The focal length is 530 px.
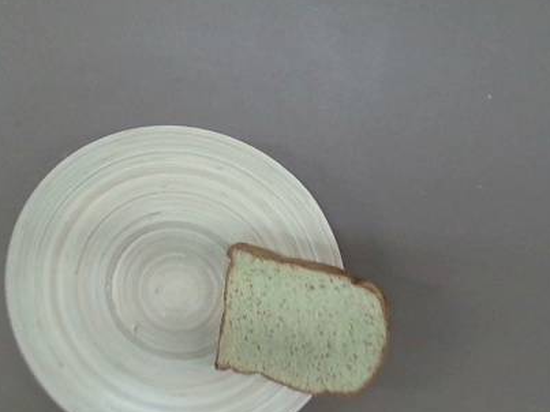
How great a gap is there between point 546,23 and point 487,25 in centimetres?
4.6

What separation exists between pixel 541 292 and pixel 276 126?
0.279 m

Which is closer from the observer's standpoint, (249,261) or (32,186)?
(249,261)

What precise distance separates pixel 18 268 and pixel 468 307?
40.6 cm

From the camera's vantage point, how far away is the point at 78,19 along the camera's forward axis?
45.6 centimetres

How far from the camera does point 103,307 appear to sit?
18.67 inches

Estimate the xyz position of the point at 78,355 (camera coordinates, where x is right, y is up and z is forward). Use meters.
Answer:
(-0.183, -0.139, 0.470)

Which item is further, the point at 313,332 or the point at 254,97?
the point at 254,97

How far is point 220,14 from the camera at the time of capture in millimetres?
456

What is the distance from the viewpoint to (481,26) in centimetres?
45.6

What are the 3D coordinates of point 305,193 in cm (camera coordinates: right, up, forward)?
(2.4, 1.0, 44.1)

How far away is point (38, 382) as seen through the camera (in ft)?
1.642

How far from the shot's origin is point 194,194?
45.5cm

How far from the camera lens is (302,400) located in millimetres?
457

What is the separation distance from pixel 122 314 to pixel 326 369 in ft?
0.635

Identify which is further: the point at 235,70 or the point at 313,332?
the point at 235,70

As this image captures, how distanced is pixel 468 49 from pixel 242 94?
190 millimetres

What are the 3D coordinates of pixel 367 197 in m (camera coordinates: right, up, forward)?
(0.081, 0.007, 0.475)

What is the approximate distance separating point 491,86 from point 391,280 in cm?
18.4

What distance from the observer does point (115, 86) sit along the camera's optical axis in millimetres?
464

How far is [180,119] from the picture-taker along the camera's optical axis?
1.536ft
